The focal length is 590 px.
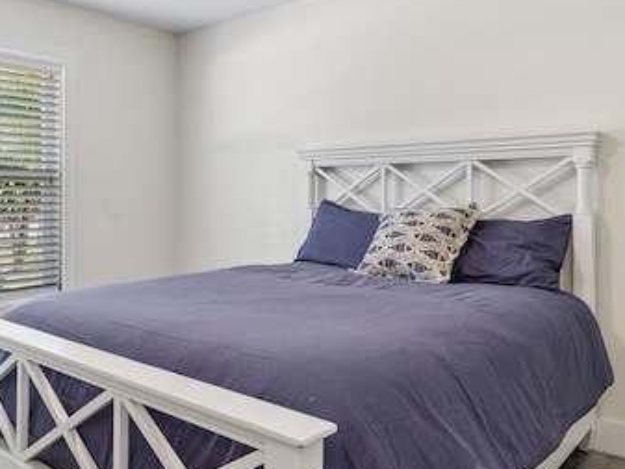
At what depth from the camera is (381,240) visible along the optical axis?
2878mm

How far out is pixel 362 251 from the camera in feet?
10.0

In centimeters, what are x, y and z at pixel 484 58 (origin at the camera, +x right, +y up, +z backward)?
(86, 90, -310)

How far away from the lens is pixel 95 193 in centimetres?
388

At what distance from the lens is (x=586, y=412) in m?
2.47

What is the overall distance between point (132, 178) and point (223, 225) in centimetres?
74

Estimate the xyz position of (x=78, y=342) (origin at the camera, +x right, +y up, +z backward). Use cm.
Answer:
(-70, -32, -169)

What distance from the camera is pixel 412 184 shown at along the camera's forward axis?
3.29 meters

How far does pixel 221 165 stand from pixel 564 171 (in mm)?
2248

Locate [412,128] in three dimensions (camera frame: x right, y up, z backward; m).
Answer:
(0.54, 0.59, -3.35)

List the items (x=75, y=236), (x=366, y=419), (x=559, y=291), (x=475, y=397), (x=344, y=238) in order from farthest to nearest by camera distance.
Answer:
1. (x=75, y=236)
2. (x=344, y=238)
3. (x=559, y=291)
4. (x=475, y=397)
5. (x=366, y=419)

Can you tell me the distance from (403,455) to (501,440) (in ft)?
1.52

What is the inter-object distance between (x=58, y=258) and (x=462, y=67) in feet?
8.90

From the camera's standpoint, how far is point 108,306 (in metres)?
1.85

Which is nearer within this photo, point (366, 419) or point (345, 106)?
point (366, 419)

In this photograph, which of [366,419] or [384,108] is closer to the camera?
[366,419]

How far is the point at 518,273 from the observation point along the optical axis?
2640 mm

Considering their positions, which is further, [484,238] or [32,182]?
[32,182]

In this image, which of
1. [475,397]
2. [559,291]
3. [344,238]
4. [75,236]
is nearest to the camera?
[475,397]

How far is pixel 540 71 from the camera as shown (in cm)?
295

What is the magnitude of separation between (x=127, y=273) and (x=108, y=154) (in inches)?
34.0

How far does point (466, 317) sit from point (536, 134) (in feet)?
4.46

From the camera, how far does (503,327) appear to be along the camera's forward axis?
195 centimetres
